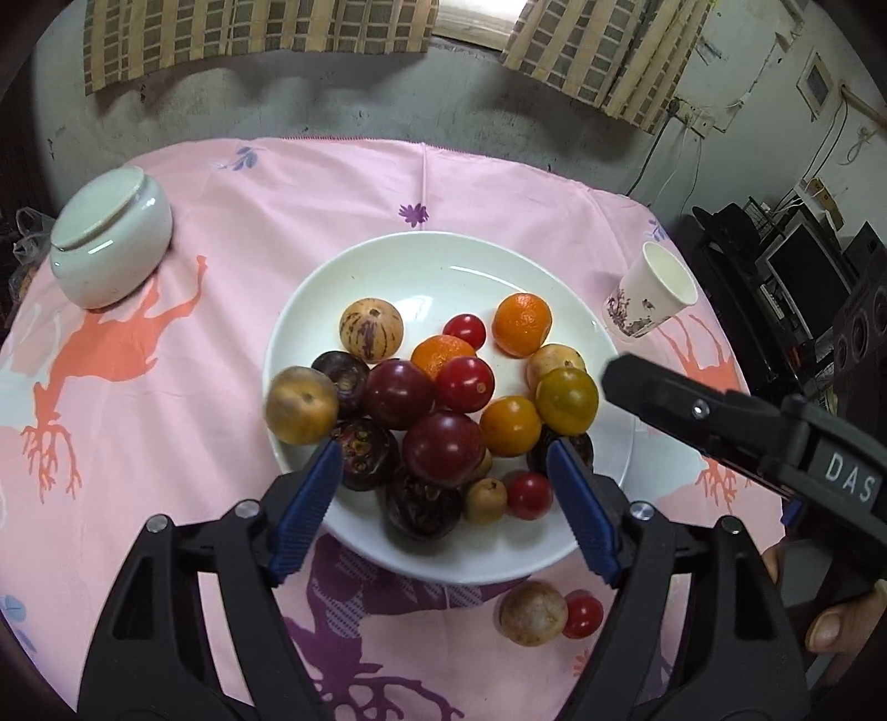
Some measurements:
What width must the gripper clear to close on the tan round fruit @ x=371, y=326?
4.1 centimeters or so.

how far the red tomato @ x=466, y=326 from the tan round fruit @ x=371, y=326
The distance is about 6.7 centimeters.

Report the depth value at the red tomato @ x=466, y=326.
That's 23.4 centimeters.

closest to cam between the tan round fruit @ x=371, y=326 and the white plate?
The tan round fruit is in front.

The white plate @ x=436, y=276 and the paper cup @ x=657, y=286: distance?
Approximately 19.0 centimeters.

